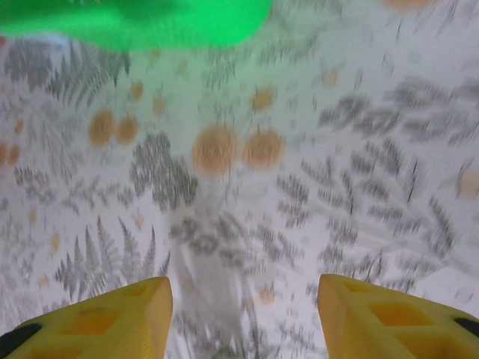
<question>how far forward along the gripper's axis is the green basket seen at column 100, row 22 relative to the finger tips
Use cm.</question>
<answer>11.6 cm</answer>
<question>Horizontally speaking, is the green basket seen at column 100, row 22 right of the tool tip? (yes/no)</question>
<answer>No</answer>
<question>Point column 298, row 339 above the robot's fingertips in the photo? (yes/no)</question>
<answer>No</answer>
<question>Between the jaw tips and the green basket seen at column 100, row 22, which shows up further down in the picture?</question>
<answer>The jaw tips</answer>
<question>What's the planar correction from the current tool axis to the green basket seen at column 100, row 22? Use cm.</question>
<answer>Left by 7.9 cm, up by 8.3 cm</answer>
